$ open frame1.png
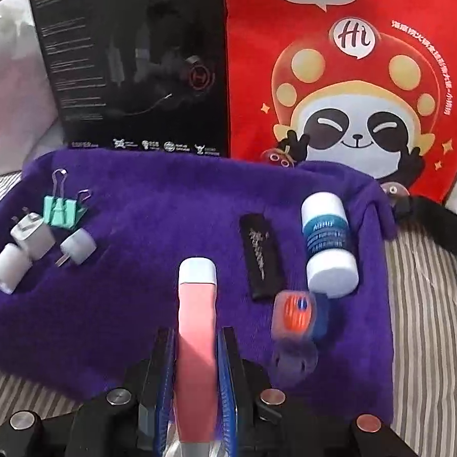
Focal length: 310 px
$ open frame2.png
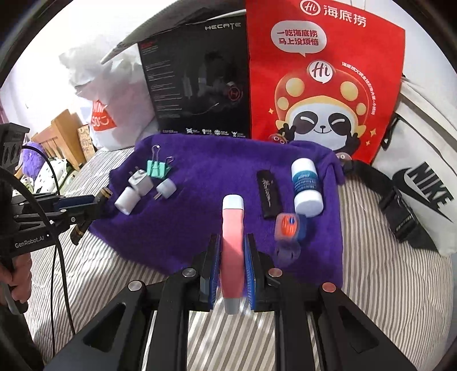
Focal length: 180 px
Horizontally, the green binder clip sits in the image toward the left.
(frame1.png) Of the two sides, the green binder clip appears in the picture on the left.
